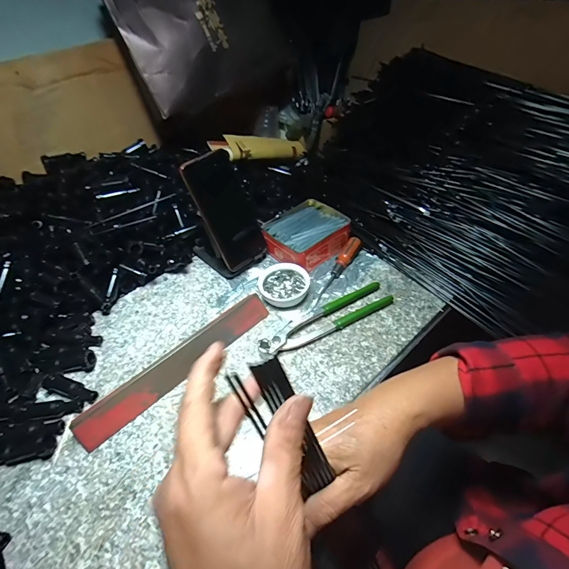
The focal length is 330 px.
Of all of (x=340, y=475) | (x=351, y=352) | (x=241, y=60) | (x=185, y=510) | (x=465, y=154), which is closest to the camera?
(x=185, y=510)

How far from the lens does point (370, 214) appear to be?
0.576m

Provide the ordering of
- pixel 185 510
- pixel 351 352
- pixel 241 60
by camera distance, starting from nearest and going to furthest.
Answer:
1. pixel 185 510
2. pixel 351 352
3. pixel 241 60

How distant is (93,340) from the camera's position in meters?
0.451

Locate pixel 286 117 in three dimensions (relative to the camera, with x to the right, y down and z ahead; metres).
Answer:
(0.005, -0.383, 0.765)

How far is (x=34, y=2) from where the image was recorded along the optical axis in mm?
625

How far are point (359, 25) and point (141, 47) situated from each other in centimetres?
53.6

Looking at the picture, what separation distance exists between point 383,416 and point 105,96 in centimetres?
68.3

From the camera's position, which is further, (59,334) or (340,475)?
(59,334)

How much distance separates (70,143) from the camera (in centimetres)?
58.7

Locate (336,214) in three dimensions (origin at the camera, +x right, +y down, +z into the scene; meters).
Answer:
(0.087, -0.117, 0.562)

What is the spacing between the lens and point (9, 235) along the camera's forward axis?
1.607 feet

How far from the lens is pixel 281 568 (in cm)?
13.3

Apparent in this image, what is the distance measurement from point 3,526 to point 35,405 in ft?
0.383

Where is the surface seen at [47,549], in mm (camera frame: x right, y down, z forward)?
(-214, 239, 302)

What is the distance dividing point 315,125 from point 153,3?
35.7 cm

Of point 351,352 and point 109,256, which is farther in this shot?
point 109,256

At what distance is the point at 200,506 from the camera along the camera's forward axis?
13.4cm

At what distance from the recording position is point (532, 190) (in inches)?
19.07

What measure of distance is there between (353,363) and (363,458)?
17.4 cm

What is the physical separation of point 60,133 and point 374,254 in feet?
1.874

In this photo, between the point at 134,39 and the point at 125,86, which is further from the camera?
the point at 125,86

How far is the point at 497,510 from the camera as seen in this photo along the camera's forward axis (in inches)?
14.23
